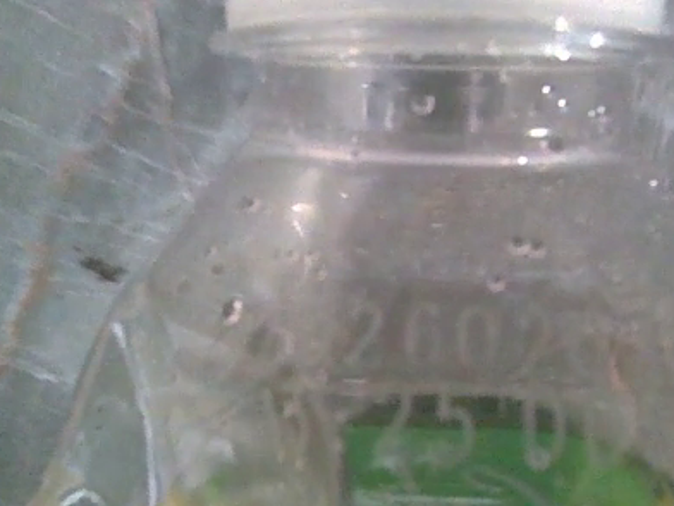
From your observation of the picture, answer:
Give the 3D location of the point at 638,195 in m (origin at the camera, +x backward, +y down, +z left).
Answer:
(-0.089, -0.008, -0.042)

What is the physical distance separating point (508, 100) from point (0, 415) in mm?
93

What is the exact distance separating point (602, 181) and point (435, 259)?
2.6cm

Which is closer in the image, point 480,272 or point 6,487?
point 480,272

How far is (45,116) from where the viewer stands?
4.11 inches

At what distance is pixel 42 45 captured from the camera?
0.103 meters

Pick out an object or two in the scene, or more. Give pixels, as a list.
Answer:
- bottle [449, 438]

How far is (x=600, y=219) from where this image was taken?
0.298 feet

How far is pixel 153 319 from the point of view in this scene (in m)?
0.106

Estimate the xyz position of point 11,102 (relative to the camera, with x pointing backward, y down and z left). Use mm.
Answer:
(-105, -22, 47)

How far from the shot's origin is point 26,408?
0.113 meters

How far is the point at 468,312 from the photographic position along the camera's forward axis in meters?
0.097

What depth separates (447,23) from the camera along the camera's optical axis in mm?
85

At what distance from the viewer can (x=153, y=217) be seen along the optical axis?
0.340 ft

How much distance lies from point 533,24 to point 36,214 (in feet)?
0.253

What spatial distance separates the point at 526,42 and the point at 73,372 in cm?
8.4
